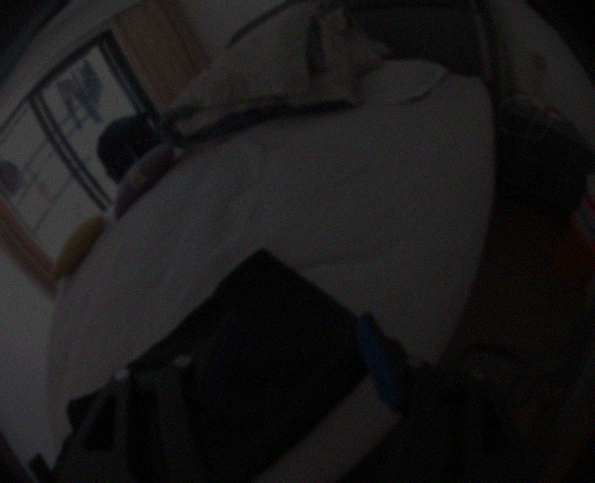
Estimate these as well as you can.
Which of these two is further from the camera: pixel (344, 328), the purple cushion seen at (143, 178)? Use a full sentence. Of pixel (344, 328) and the purple cushion seen at (143, 178), the camera is farther from the purple cushion seen at (143, 178).
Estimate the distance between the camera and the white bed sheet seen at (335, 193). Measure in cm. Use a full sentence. The distance from the camera to the white bed sheet seen at (335, 193) is 34 centimeters.
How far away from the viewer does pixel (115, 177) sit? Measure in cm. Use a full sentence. From the viewpoint of this photo, pixel (115, 177) is 151 centimeters away.
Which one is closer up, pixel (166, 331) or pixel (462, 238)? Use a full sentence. Comparing pixel (166, 331) and pixel (462, 238), the smaller distance from the camera belongs to pixel (462, 238).
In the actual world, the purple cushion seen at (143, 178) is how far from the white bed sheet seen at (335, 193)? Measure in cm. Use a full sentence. The straight-line distance between the purple cushion seen at (143, 178) and the white bed sheet seen at (335, 193) is 91 centimeters.
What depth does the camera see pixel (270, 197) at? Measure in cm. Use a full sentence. Pixel (270, 197) lies at roughly 40 centimeters from the camera.
